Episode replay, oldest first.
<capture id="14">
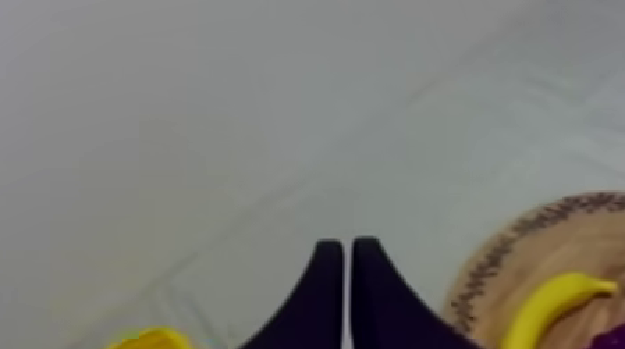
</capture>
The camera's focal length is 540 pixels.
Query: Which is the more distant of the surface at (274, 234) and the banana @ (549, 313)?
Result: The surface at (274, 234).
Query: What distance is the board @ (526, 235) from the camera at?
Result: Approximately 53.3 centimetres.
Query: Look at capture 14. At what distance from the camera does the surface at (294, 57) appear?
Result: Approximately 65.4 centimetres.
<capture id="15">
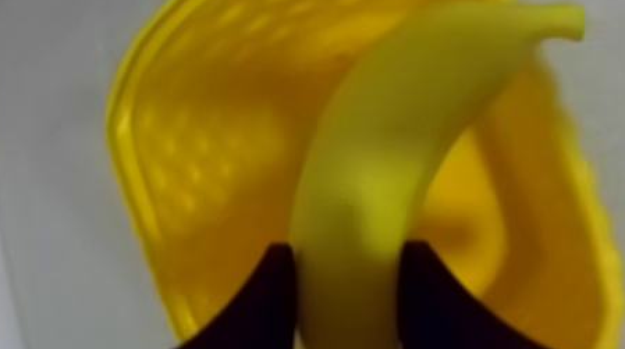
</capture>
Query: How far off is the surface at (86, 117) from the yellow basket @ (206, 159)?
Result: Approximately 15.3 centimetres.
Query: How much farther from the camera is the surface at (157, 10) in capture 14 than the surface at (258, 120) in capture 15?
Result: 24.5 centimetres.
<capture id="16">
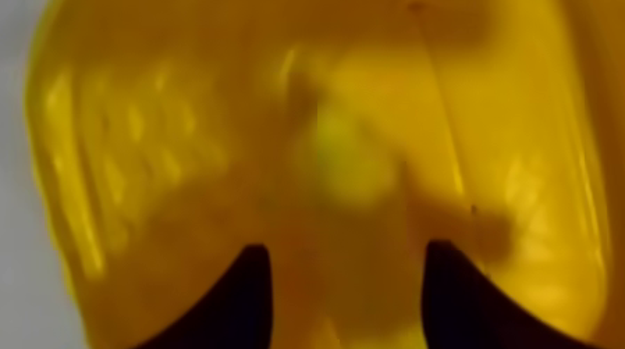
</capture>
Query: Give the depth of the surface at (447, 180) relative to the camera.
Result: Approximately 19.3 centimetres.
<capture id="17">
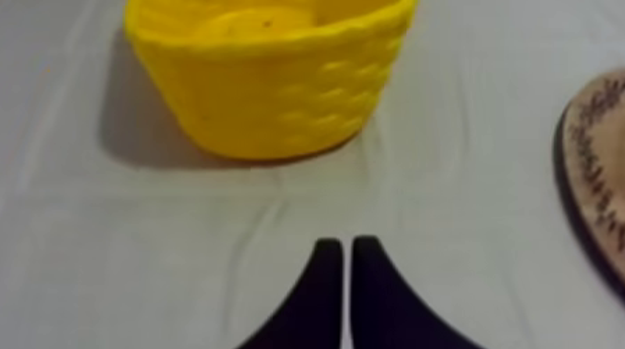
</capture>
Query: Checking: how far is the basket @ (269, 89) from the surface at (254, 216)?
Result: Approximately 8.6 centimetres.
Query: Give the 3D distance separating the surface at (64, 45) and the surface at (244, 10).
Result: Approximately 19.2 centimetres.
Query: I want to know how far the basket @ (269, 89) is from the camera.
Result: Approximately 32.0 centimetres.
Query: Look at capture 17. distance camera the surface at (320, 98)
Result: Approximately 33.9 centimetres.
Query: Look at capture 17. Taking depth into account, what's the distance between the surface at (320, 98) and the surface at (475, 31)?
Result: Approximately 26.2 centimetres.
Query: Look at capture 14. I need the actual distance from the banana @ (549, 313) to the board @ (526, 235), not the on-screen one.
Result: Approximately 11.1 centimetres.
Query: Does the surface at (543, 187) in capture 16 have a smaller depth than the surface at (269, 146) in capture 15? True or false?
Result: True.
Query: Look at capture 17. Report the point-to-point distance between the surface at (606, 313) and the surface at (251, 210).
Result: Approximately 24.2 centimetres.
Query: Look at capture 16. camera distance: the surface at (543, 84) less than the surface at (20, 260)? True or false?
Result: True.
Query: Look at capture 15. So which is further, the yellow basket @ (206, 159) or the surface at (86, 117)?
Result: The surface at (86, 117).
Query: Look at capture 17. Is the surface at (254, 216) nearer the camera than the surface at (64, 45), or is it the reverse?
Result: The surface at (254, 216).
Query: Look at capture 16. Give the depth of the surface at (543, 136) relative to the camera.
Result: Approximately 18.9 centimetres.
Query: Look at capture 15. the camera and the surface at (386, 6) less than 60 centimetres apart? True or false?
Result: True.
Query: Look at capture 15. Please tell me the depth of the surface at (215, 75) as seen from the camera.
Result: Approximately 27.8 centimetres.
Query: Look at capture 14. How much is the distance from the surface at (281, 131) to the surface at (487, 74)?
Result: Approximately 31.2 centimetres.
